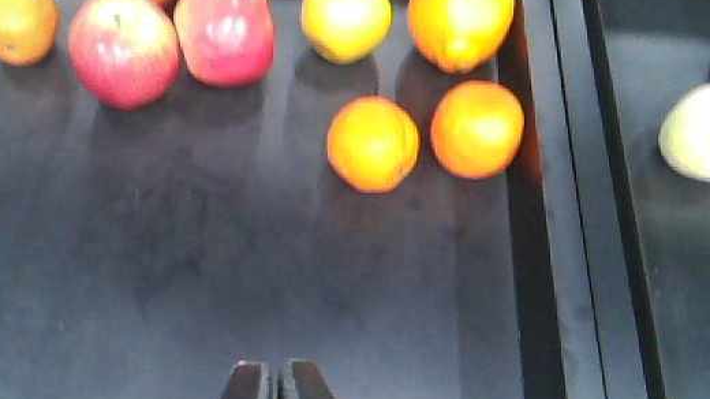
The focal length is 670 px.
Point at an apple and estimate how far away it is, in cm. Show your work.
Position in the image: (223, 18)
Opposite edges: (180, 41), (271, 18)
Span in the image = sqrt((271 - 180)**2 + (41 - 18)**2) = 94 px
True span ~ 8.0 cm
Distance = focal length * true span / span in the image = 670 * 8.0 / 94 = 57.0 cm
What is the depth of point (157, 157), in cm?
59.3
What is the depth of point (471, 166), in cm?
55.1
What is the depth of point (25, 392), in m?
0.488
